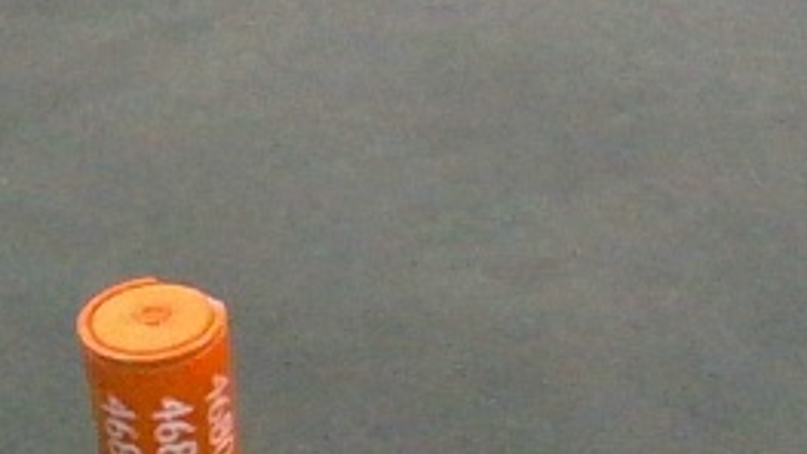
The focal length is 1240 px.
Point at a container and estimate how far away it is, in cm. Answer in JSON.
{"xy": [151, 335], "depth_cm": 38.0}
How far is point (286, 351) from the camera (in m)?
0.52
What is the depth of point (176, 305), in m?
0.39
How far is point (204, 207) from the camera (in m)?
0.63
